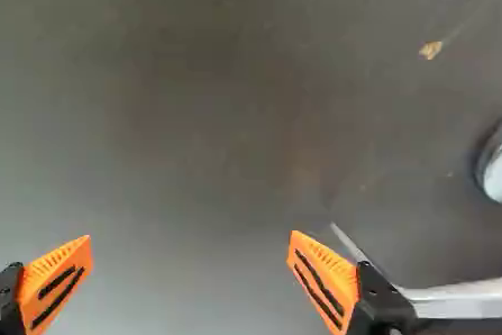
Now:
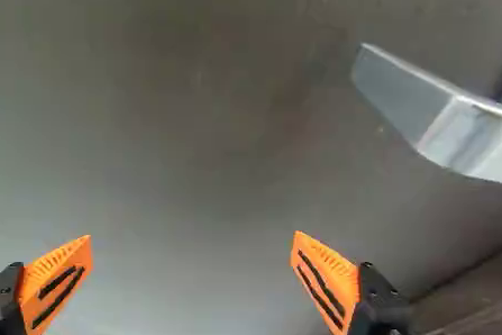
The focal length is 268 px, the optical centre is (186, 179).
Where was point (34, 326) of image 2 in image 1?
on the gripper
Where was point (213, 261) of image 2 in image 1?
[211, 295]
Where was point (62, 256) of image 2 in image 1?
on the gripper
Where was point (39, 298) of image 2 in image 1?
on the gripper
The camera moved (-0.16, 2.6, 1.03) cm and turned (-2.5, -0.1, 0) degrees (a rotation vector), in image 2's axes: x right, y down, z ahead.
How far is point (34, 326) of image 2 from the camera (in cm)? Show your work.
Same point in image 1: it moves with the camera, so can't triangulate
Estimated depth ≈ 12.6 cm
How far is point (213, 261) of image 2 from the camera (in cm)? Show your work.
Same point in image 1: (211, 295)
Lens distortion: small
Without the rotation = (211, 295) rotated by (2.5, 0.1, 0) degrees = (211, 281)
Disparity in y = 281 - 261 = 20 px
Pixels from centre = 281 - 179 = 102 px
Depth = (focal length · move down - pixels from centre · move ahead) / disparity = (268 · 2.6 - 102 · 1.03) / 20 = (696.8 - 105.06) / 20 = 591.74 / 20 = 29.6 cm
